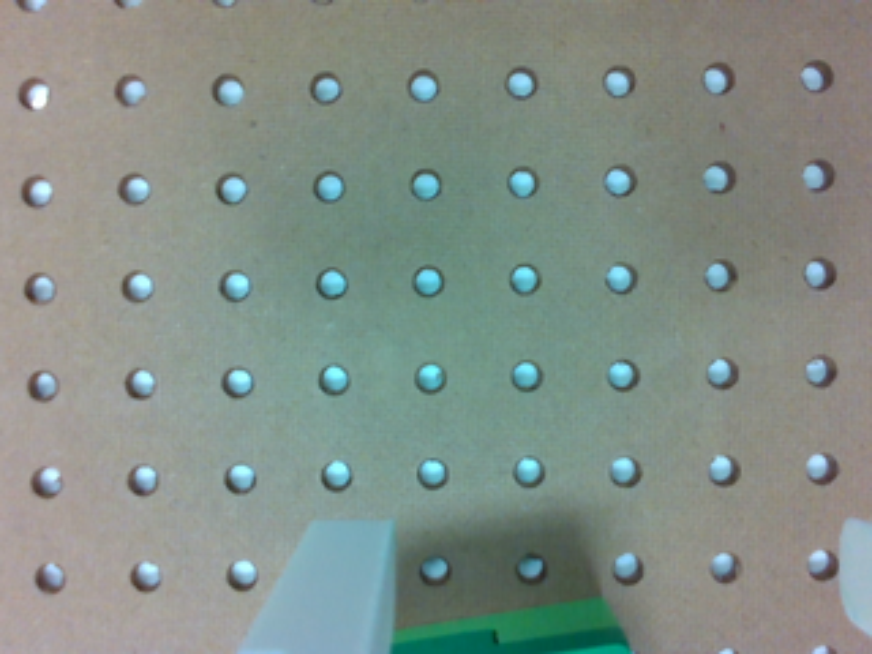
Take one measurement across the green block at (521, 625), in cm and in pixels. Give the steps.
Actual size ≈ 4.8 cm
Edge pixels: (426, 625), (617, 625)
Apparent size = 617 − 426 = 191 px
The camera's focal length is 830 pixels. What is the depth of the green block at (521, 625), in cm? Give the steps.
Distance = focal length × actual size / apparent size = 830 × 4.8 / 191 = 20.9 cm
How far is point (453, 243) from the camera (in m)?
0.210
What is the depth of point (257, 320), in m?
0.211
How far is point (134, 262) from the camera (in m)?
0.211
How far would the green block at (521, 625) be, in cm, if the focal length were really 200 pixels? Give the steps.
Distance = focal length × actual size / apparent size = 200 × 4.8 / 191 = 5.0 cm
